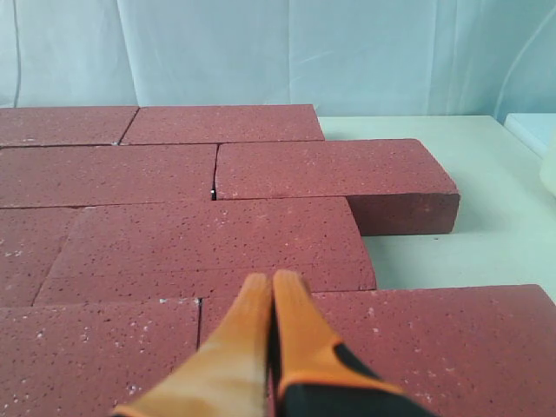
1. Depth estimate for the front-row bricks near (434, 340), please. In mm, please. Roughly is fine. Tell me briefly.
Estimated at 269 millimetres.
2. Estimate the camera's range to the spot at pixel (194, 130). In mm, please. Roughly is fine. Tell me briefly.
About 523 millimetres from the camera.
3. Compute the norm of the vector from the front-row bricks near (434, 340) to the spot at pixel (295, 190). In mm, please. Roughly is fine. Tell me briefly.
I'd say 187 millimetres.
